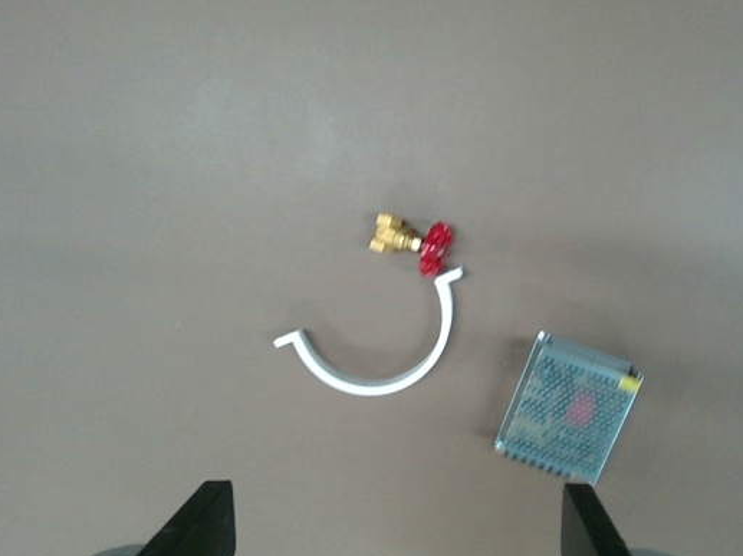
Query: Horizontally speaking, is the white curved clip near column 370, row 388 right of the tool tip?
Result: nope
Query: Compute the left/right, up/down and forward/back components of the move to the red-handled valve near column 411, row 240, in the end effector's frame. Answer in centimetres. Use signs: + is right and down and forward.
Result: [-1.0, -8.9, 36.7]
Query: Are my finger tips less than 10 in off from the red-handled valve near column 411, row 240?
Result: nope
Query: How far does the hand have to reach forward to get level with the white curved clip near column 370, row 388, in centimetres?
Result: 38.8
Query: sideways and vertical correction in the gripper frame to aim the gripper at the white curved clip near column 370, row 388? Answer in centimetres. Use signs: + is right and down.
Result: [-5.3, 5.7]
